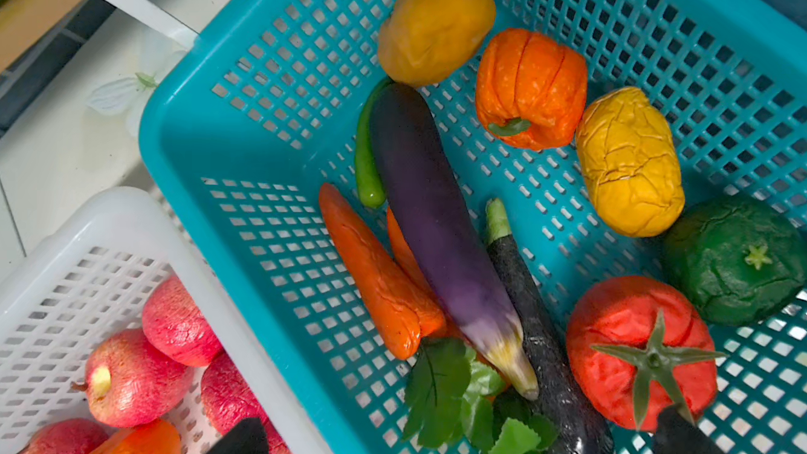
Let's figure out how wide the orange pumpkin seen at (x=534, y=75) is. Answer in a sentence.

I'd put it at 6.6 centimeters.

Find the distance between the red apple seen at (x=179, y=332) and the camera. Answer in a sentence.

Its depth is about 25.4 centimeters.

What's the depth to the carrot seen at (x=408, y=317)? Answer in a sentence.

That's 22.7 centimeters.

